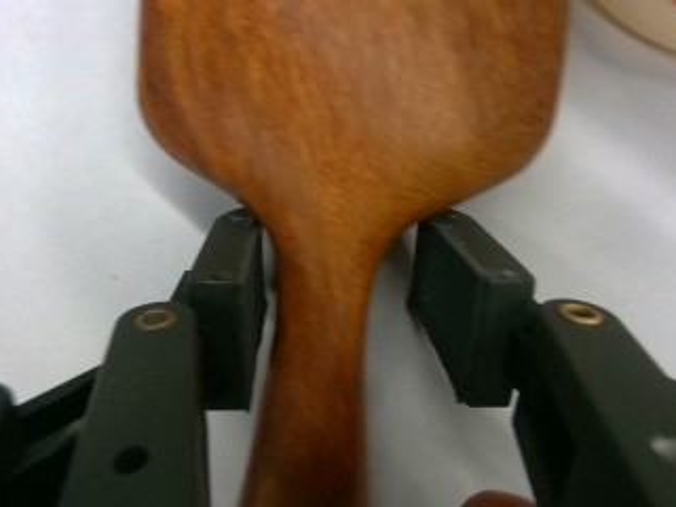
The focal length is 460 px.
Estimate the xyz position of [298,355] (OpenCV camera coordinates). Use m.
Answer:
(-0.007, 0.018, 0.079)

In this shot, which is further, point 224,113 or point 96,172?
point 96,172

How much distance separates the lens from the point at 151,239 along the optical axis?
111 mm

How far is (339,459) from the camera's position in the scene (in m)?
0.078

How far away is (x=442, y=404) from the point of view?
106 millimetres

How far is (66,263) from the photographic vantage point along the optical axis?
109mm

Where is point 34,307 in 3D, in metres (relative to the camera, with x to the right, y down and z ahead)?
(-0.074, 0.013, 0.107)

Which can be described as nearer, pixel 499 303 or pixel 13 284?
pixel 499 303

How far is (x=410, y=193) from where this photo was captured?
0.265ft

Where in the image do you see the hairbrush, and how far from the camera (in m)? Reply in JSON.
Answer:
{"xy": [347, 127], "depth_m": 0.078}

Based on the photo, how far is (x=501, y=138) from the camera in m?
0.081

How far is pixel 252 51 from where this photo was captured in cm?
7.5

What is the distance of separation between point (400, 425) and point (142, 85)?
3.48 inches

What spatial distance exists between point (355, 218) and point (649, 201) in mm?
83

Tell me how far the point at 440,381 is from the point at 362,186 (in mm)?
53

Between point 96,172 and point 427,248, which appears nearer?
point 427,248

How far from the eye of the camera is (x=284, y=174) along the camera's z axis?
0.079 metres

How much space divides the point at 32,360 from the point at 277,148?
0.264 feet
